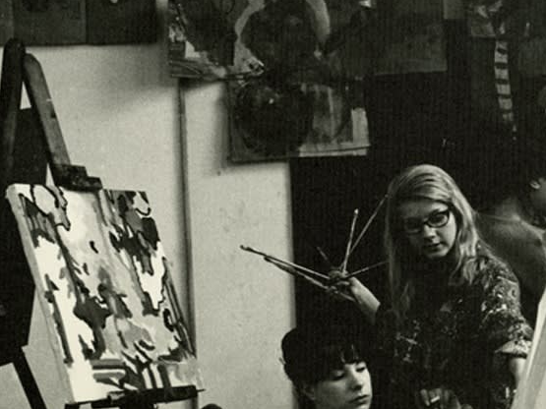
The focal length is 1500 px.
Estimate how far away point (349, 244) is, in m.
4.270
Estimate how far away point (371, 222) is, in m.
4.266
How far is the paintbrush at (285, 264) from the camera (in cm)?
426.6
